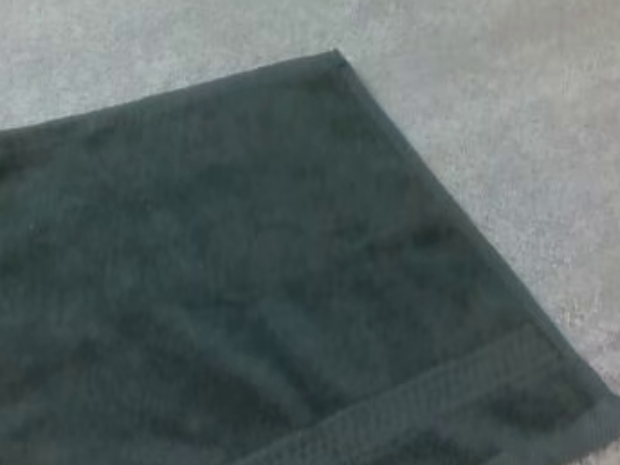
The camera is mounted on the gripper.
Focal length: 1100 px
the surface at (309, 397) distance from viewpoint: 471 millimetres.
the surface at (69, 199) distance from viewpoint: 508 millimetres.
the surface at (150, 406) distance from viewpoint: 456 millimetres.
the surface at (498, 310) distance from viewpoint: 515 millimetres.
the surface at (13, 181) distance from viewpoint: 509 millimetres.
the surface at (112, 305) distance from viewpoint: 480 millimetres.
